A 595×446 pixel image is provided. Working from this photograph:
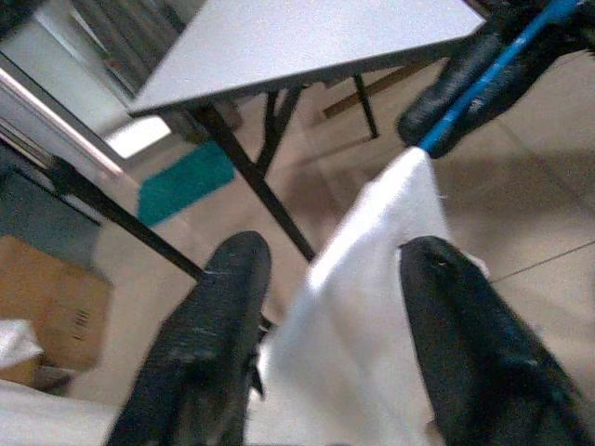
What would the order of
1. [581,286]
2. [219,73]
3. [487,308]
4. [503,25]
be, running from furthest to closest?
[581,286] > [219,73] > [503,25] > [487,308]

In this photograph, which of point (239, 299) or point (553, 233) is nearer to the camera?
point (239, 299)

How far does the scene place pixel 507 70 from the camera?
152mm

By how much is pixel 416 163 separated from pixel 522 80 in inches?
2.83

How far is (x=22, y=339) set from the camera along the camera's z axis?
1.721 ft

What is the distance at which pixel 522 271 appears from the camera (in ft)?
2.809

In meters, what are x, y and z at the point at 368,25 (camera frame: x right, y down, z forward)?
(0.072, -0.205, 0.387)

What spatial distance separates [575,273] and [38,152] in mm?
1000

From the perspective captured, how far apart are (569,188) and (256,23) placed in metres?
0.833

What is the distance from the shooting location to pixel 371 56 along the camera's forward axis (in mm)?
355

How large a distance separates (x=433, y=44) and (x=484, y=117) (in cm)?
20.7

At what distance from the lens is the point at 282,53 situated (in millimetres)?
431

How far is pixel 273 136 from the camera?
0.768 metres

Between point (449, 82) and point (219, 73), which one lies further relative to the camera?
point (219, 73)

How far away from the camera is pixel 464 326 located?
0.065m

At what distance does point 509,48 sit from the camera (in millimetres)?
151

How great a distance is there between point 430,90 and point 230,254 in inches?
4.75

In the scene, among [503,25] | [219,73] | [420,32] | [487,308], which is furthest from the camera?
[219,73]

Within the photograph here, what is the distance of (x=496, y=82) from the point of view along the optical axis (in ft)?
0.500

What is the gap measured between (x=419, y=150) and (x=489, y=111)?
5.0 centimetres

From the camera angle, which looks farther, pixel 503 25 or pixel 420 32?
pixel 420 32

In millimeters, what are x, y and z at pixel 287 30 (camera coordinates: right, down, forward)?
(-14, -237, 460)

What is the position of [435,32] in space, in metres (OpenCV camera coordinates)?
(0.123, -0.172, 0.337)
